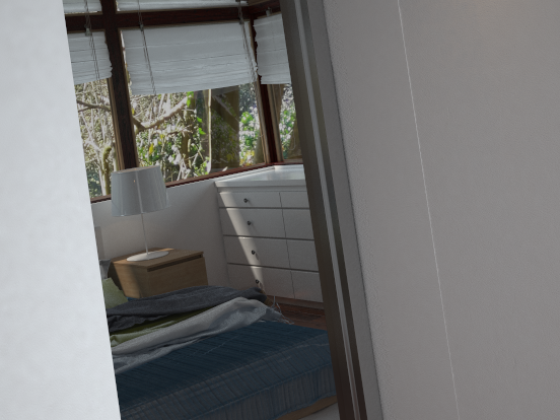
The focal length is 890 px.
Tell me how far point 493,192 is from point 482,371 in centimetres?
38

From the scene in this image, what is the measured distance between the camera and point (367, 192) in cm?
201

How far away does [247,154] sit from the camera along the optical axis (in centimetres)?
707

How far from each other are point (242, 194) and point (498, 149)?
4782mm

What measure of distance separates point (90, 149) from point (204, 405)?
2.87 m

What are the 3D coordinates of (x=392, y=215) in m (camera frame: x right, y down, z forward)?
(0.25, 0.01, 1.97)

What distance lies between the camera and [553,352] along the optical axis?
172cm

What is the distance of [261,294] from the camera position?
491cm

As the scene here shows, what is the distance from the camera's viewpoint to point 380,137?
76.7 inches

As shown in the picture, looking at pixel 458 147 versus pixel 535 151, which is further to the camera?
pixel 458 147

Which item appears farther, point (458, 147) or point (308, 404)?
point (308, 404)

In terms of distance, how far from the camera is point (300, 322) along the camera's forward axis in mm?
5815

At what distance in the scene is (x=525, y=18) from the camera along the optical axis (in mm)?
1605

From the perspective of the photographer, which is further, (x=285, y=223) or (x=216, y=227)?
(x=216, y=227)

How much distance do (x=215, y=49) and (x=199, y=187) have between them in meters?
1.10

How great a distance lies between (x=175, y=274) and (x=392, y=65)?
13.3ft

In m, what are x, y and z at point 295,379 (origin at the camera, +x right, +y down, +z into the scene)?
(0.07, 0.74, 4.06)

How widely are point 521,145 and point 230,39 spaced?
17.9ft

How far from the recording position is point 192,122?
6735 mm

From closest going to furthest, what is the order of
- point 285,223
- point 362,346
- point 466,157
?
point 466,157
point 362,346
point 285,223

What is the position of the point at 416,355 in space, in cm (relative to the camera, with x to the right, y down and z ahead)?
(30, 31, 200)

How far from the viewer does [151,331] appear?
4.62 metres

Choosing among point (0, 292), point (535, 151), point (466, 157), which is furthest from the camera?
point (466, 157)
